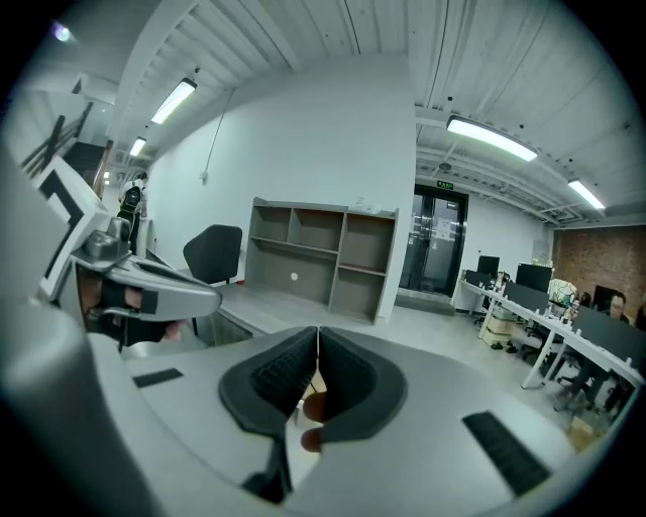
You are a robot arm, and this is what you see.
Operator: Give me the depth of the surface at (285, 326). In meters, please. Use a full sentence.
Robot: The surface at (285, 326) is at a depth of 0.621 m.
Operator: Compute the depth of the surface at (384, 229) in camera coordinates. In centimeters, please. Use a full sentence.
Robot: In camera coordinates, the surface at (384, 229) has a depth of 80.8 cm.
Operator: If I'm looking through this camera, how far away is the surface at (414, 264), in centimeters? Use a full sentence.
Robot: The camera sees the surface at (414, 264) at a depth of 308.0 cm.
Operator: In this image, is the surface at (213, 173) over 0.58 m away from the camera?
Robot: yes
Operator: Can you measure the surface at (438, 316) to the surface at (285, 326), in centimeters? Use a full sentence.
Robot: A straight line from the surface at (438, 316) to the surface at (285, 326) would be 308.1 cm long.
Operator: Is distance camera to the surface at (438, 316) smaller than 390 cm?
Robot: yes
